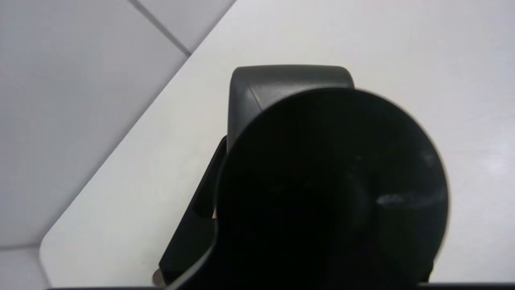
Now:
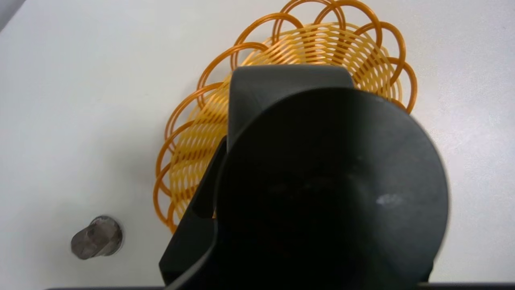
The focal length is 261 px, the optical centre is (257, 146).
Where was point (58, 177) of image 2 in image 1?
[143, 234]
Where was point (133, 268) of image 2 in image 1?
out of view
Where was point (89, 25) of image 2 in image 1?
[167, 134]
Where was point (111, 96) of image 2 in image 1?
[179, 177]
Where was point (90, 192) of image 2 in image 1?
[163, 244]
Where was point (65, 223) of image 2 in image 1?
[145, 268]
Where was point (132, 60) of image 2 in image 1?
[192, 153]
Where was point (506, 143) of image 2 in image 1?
[457, 195]
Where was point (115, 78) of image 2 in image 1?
[181, 166]
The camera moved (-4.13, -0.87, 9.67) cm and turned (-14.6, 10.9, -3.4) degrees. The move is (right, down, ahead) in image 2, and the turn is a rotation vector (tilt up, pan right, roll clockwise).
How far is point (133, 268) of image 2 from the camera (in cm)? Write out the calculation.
Match in image 1: out of view, so can't triangulate
Depth by eye ≈ 23.1 cm
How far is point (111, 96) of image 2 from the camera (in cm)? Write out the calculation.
Match in image 1: (179, 177)
Lens distortion: small
Corrected for the turn = (179, 177) rotated by (14.6, -10.9, 3.4) degrees = (120, 103)
Parallax in x = 120 - 111 = 9 px, too small to triangulate
Depth by eye ≈ 23.7 cm
